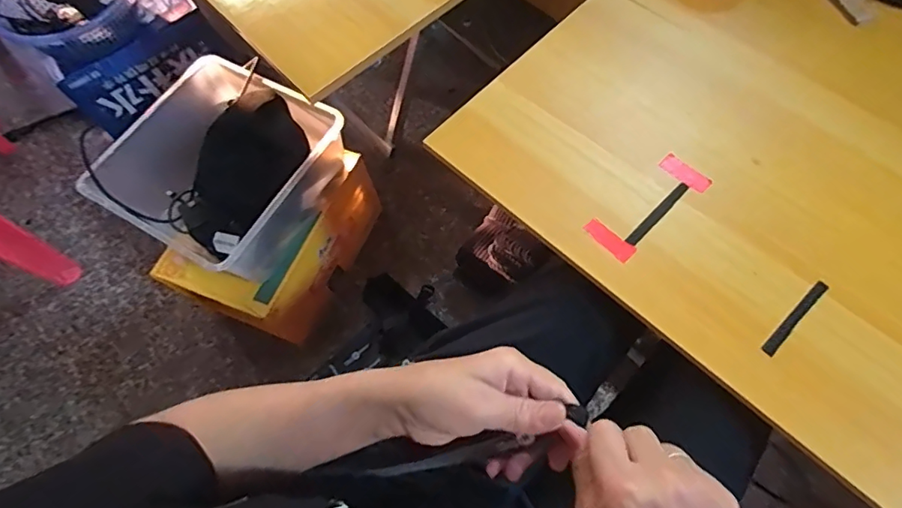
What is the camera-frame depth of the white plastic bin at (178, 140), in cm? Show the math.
Edge pixels: (145, 111), (317, 216)
Physical size across the line of sight ≈ 32.7 cm
Size in the image = √((317 − 145)² + (216 − 111)²) = 202 px
Focal length ≈ 520 px
Distance = focal length × physical size / size in the image = 520 × 32.7 / 202 = 84.2 cm
